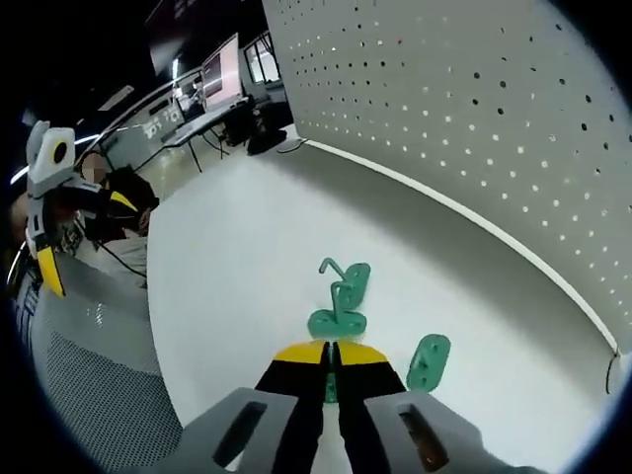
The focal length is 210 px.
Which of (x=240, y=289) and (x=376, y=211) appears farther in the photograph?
(x=376, y=211)

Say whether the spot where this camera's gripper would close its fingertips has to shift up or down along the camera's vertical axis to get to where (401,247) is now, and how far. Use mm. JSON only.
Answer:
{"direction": "up", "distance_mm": 51}

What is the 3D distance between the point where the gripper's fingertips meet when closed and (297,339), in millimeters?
50

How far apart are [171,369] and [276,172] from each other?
1.085ft

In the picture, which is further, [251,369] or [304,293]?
[304,293]

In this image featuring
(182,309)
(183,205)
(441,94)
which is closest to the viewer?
(441,94)

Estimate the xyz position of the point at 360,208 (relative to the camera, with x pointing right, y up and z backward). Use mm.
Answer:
(37, 40, -238)

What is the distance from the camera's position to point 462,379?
4.15 inches

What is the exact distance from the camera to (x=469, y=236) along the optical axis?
185mm

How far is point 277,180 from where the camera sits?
319mm

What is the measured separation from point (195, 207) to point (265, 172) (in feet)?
0.49

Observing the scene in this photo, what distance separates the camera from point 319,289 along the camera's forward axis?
0.594 ft

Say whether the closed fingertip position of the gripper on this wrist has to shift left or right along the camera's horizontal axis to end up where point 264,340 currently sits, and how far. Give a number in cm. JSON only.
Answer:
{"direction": "left", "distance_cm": 6.6}

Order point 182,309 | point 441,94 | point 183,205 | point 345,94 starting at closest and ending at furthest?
point 441,94 < point 182,309 < point 345,94 < point 183,205

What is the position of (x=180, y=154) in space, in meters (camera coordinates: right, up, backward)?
(-3.532, 2.107, -3.716)

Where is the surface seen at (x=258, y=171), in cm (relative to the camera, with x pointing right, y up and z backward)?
(-13.1, 13.4, -35.9)

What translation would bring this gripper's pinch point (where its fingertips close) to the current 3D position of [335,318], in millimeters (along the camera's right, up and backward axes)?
(-6, -3, -28)

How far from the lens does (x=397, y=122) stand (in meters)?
0.20

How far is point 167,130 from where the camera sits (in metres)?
3.70

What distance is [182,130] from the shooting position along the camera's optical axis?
55.5 centimetres

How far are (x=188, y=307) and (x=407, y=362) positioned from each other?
225mm

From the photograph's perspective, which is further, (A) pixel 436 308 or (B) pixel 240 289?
(B) pixel 240 289

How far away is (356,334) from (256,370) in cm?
8.8

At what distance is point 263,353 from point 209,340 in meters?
0.06

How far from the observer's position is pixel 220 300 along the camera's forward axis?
0.19m

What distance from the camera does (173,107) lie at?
3421mm

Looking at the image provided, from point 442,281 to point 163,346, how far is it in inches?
11.73
